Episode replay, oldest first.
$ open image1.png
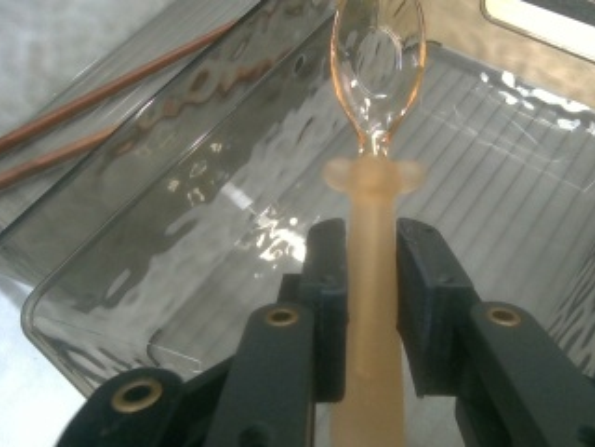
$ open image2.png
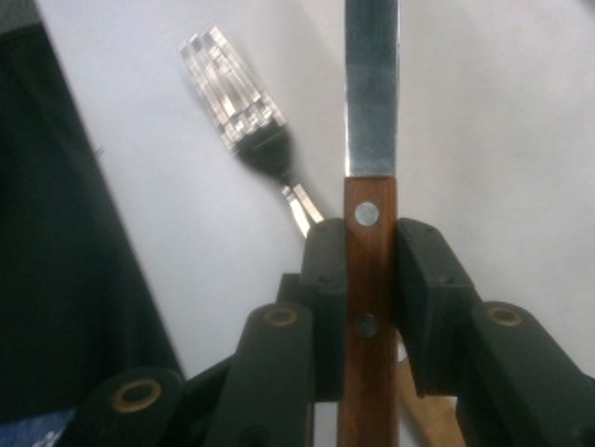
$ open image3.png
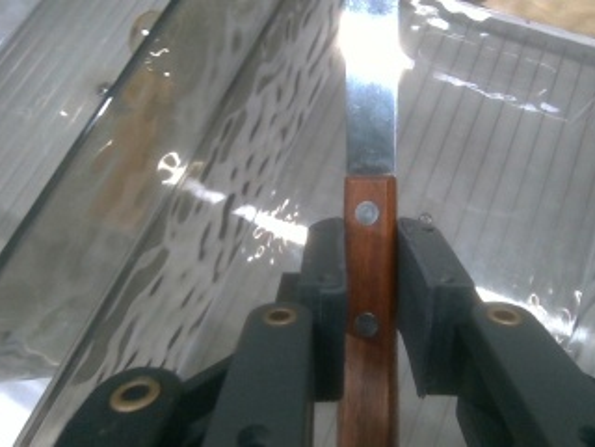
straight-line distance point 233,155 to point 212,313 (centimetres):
7.7
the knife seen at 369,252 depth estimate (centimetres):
8.6
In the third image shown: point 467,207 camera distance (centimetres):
18.5
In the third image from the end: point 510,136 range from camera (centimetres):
22.3
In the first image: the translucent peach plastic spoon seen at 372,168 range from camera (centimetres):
8.8
